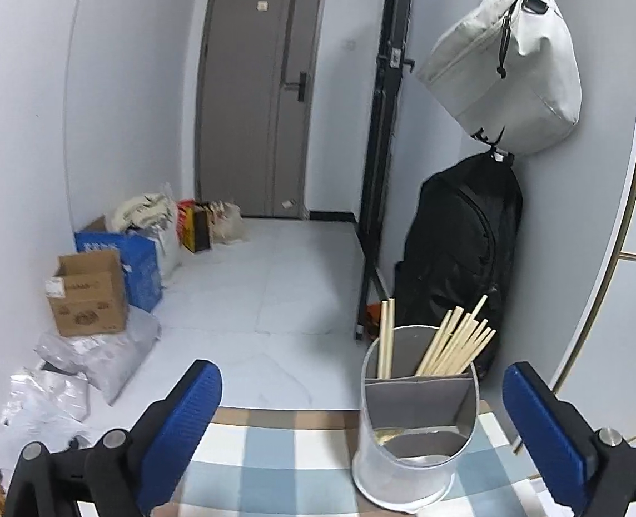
The camera is separated from the spot at (478, 204) by 47.0 cm.
The depth of the spot at (546, 454) is 6.2 cm.
The depth of the spot at (436, 468) is 24.4 cm.
